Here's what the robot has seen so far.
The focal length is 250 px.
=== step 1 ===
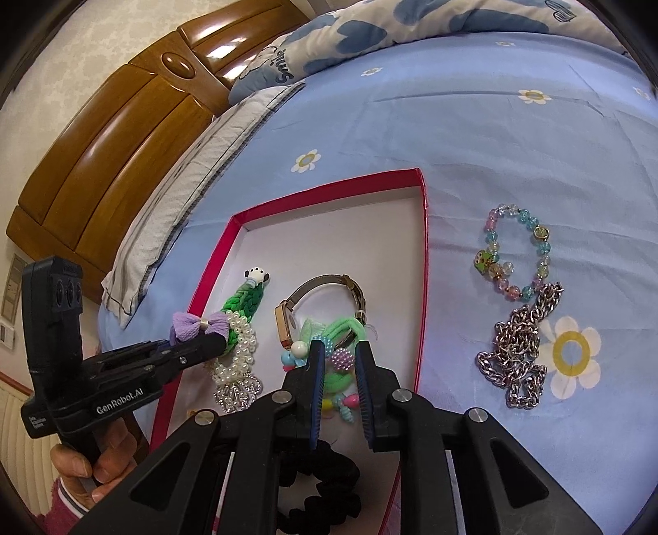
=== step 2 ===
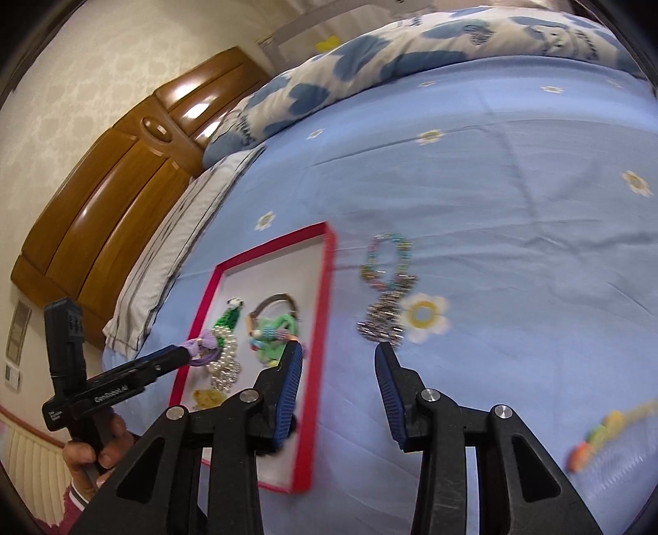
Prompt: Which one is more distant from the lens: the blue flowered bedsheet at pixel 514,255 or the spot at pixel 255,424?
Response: Probably the blue flowered bedsheet at pixel 514,255.

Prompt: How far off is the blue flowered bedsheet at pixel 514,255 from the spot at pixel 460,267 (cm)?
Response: Close to 5.4 cm.

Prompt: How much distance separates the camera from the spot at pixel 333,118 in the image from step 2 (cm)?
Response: About 59.5 cm.

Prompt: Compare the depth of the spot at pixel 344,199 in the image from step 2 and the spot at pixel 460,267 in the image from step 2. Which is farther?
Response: The spot at pixel 344,199 in the image from step 2, it's more distant.

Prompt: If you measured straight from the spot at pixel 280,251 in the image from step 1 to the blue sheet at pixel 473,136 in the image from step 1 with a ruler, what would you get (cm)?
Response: Straight line: 22.5 cm.

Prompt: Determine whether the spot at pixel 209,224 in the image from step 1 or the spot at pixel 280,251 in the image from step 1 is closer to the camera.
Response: The nearer one is the spot at pixel 280,251 in the image from step 1.

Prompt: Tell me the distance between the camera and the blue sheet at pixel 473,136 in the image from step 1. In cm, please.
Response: 19.1 cm from the camera.

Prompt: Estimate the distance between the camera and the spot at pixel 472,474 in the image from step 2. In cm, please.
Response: I'd say 11.1 cm.

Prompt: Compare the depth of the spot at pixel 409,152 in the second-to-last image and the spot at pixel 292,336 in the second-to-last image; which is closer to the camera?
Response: The nearer one is the spot at pixel 292,336 in the second-to-last image.

